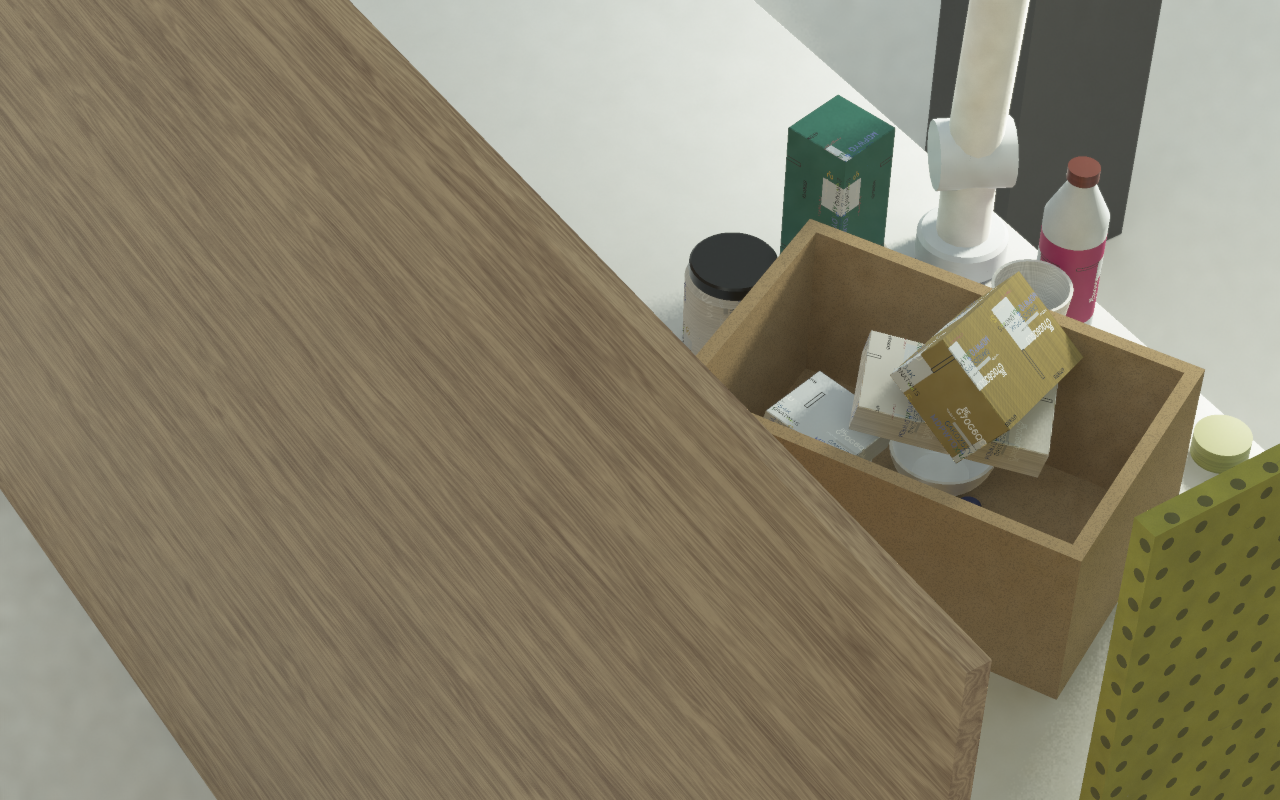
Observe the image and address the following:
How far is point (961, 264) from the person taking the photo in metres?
2.79

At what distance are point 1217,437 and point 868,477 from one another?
0.41 meters

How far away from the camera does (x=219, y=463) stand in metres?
2.99

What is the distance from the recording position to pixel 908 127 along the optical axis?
14.775 ft

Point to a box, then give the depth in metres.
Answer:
[987,367], 2.425 metres

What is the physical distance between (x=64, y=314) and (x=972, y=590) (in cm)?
129.5

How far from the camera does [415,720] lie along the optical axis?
2759 millimetres

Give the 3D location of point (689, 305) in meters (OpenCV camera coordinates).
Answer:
(0.045, -0.087, 2.677)

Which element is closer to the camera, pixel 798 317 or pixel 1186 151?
pixel 798 317

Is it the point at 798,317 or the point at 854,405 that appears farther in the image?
the point at 798,317

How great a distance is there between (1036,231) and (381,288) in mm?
1966

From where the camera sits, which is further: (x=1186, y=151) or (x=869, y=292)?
(x=1186, y=151)

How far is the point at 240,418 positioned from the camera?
2868 millimetres

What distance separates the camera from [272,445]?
110.73 inches

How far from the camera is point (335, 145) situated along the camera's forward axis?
236.3cm

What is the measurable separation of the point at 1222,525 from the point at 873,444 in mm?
644

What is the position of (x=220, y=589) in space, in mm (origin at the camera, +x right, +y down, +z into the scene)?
(-455, 205, 3168)

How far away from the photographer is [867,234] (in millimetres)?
2734
